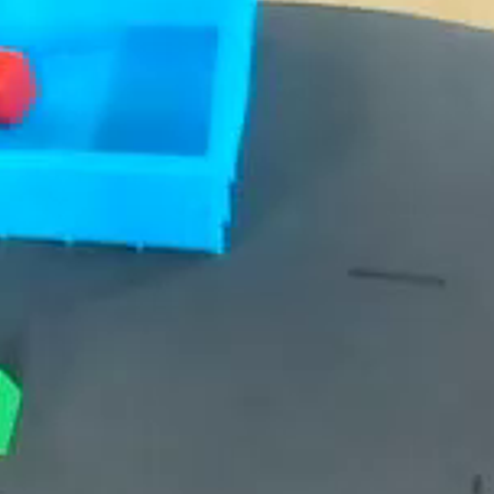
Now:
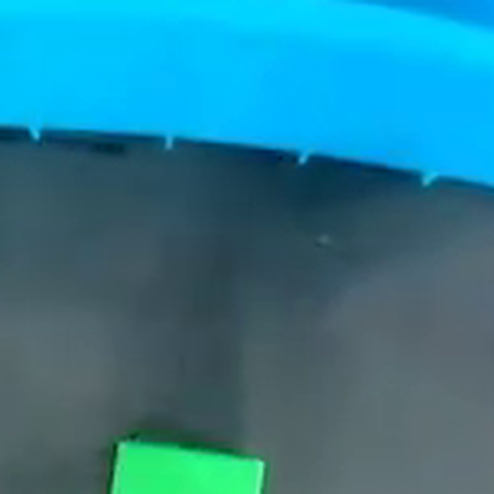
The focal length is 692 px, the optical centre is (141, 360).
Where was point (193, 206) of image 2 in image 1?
[17, 270]
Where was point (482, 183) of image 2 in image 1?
[173, 247]
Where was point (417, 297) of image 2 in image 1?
[131, 312]
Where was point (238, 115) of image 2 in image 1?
[27, 219]
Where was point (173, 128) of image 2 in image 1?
[7, 232]
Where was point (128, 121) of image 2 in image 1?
out of view
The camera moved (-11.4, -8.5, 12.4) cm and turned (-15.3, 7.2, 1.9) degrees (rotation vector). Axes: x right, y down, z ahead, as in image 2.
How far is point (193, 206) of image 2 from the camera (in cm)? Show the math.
In image 1: (17, 270)
Lens distortion: small
With the camera's turn undone = (17, 270) rotated by (15.3, -7.2, -1.9) degrees = (-96, 70)
Shift in x = -96 − 193 = -289 px
Pixels from centre = -96 − 141 = -237 px
Depth = (focal length × move right − pixels from centre × move ahead) / shift = (692 × (-11.4) − (-237) × 12.4) / (-289) = (-7888.8 − (-2938.8)) / (-289) = -4950 / (-289) = 17.1 cm
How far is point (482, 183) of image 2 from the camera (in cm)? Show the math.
In image 1: (173, 247)
Lens distortion: too large to triangulate
Depth ≈ 16.5 cm
